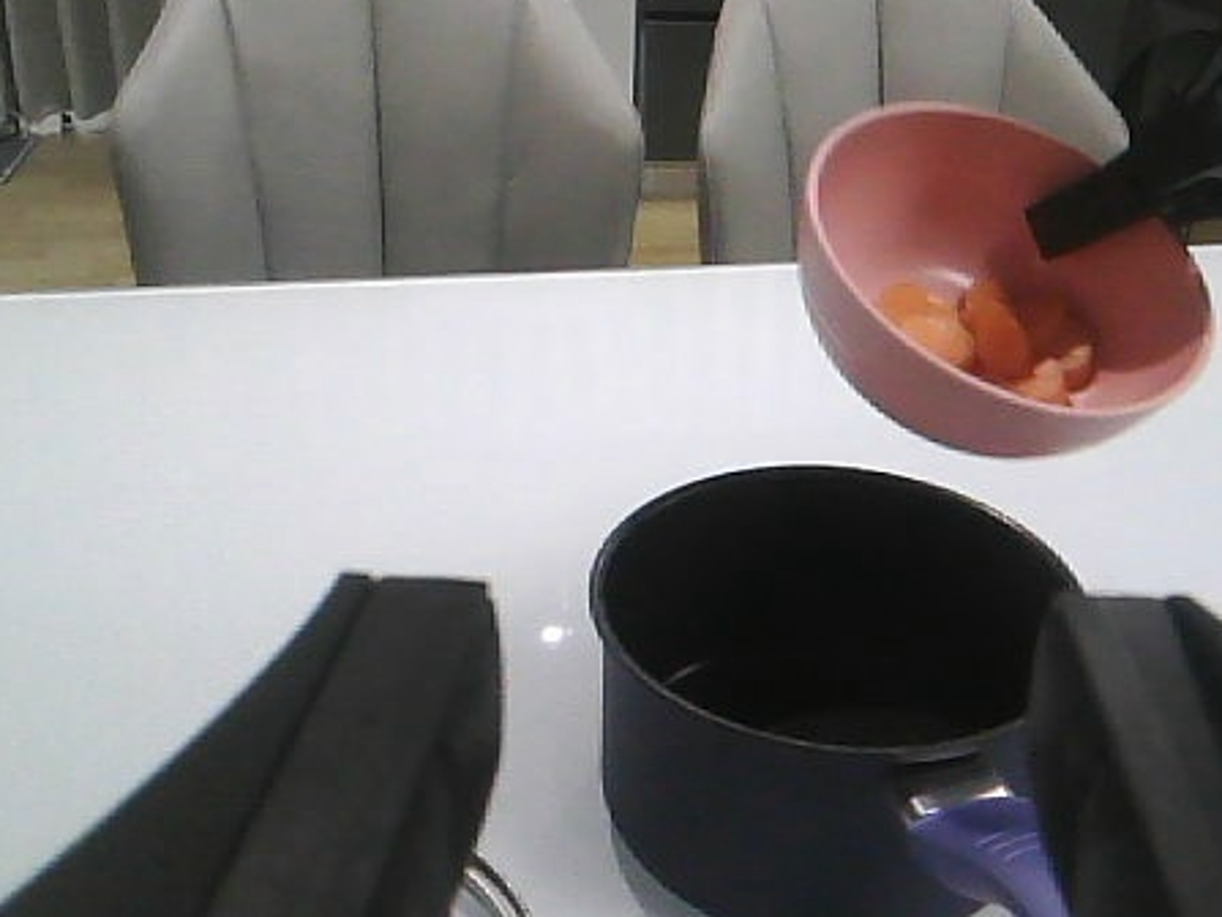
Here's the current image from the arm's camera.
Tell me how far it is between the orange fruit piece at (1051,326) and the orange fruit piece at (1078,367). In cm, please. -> 2.2 cm
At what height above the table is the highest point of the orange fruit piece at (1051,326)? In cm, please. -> 17.9 cm
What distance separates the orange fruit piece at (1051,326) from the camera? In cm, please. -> 44.2 cm
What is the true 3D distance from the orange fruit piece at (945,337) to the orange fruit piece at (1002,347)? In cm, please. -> 2.0 cm
